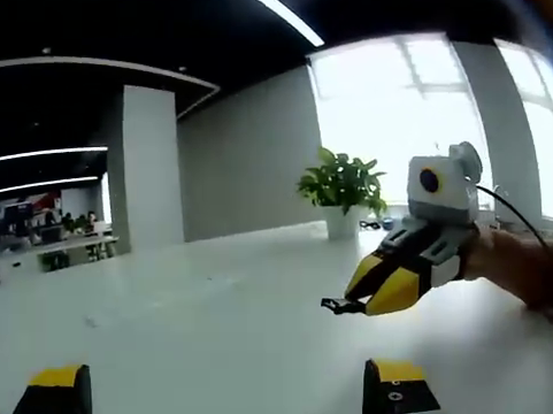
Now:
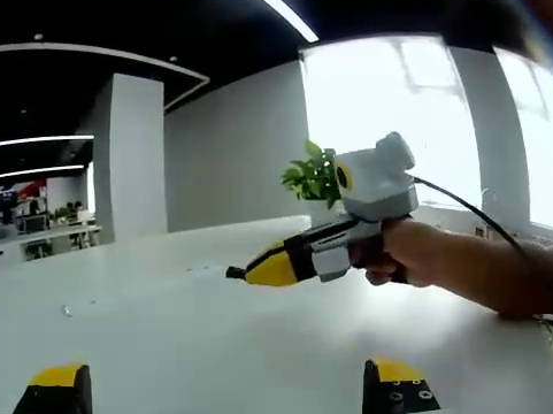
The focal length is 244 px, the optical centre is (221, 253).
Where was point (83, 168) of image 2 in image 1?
[97, 179]
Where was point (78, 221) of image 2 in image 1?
[95, 232]
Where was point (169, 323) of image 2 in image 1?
[194, 333]
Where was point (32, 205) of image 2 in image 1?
[48, 216]
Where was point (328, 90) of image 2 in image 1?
[337, 94]
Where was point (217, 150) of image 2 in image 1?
[231, 158]
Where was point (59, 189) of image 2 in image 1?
[74, 200]
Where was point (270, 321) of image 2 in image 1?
[293, 328]
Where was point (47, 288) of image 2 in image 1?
[68, 299]
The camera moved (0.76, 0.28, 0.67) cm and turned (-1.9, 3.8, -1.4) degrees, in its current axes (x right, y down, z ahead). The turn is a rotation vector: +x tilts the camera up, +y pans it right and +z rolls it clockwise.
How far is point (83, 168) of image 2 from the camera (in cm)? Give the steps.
Same point in image 1: (97, 179)
Lens distortion: too large to triangulate
Depth by eye ≈ 476.5 cm
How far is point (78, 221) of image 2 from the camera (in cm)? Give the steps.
Same point in image 1: (95, 232)
Lens distortion: too large to triangulate
Depth by eye ≈ 444.4 cm
